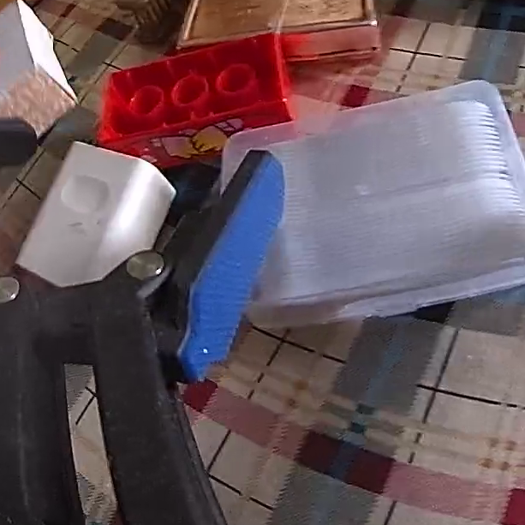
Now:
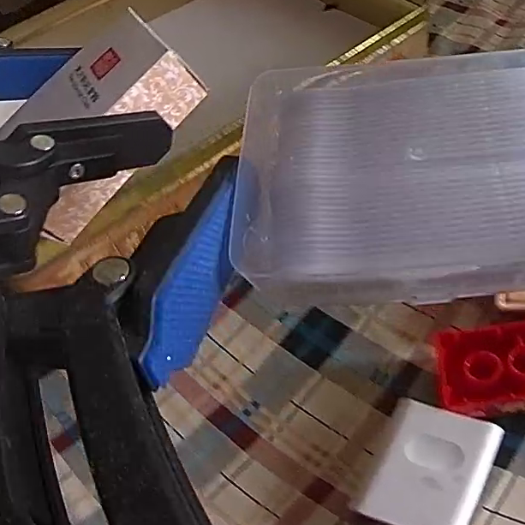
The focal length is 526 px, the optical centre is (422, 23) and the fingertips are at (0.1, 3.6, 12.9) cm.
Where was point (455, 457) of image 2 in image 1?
[101, 197]
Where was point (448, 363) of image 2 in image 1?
[114, 102]
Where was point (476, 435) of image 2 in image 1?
[124, 172]
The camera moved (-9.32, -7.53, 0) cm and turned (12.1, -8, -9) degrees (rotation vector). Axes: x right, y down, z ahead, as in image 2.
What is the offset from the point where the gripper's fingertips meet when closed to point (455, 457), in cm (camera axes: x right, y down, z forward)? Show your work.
Match in image 1: (101, 197)
Lens distortion: too large to triangulate
Estimated depth ≈ 12.4 cm
Right of the camera ≈ 1.0 cm
Down from the camera ≈ 13.7 cm
Offset = (right, down, depth) - fingertips = (1.0, 13.7, 12.4) - (0.1, 3.6, 12.9) = (0.9, 10.1, -0.5) cm
Between the fingers? no
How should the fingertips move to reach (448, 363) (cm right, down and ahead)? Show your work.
Match in image 1: (114, 102)
Lens distortion: too large to triangulate
Estimated depth ≈ 15.6 cm
Right of the camera ≈ 0.9 cm
Down from the camera ≈ 11.9 cm
Offset = (right, down, depth) - fingertips = (0.9, 11.9, 15.6) - (0.1, 3.6, 12.9) = (0.8, 8.3, 2.7) cm
Between the fingers? no
